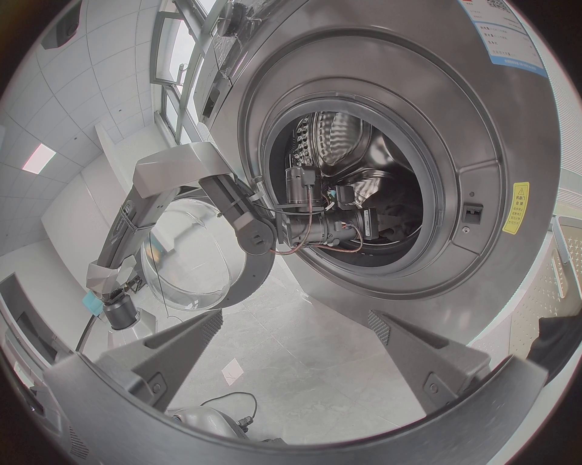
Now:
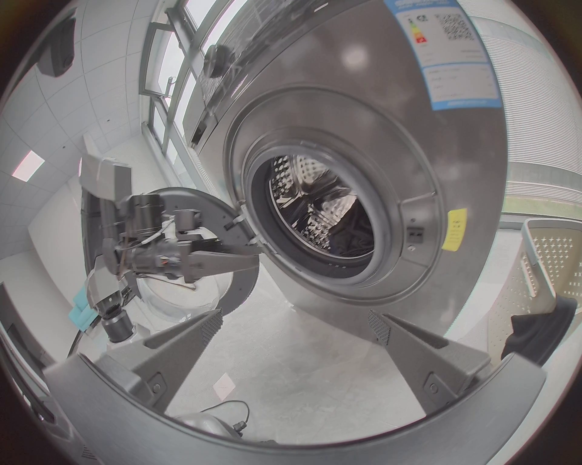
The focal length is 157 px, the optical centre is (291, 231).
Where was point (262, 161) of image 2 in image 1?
[284, 123]
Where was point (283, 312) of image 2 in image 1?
[297, 303]
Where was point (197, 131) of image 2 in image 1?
[209, 101]
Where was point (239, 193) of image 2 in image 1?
[255, 168]
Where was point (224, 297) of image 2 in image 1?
[235, 284]
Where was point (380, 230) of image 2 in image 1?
[431, 206]
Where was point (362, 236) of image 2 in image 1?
[393, 220]
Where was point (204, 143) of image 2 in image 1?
[216, 113]
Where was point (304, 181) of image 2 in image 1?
[324, 162]
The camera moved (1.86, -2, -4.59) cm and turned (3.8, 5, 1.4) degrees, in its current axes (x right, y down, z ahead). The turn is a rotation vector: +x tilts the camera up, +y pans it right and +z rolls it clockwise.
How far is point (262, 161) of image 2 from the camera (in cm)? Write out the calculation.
Match in image 1: (284, 123)
Lens distortion: too large to triangulate
Depth: about 25.4 cm
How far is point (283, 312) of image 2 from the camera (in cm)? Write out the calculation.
Match in image 1: (297, 303)
Lens distortion: too large to triangulate
Depth: about 69.4 cm
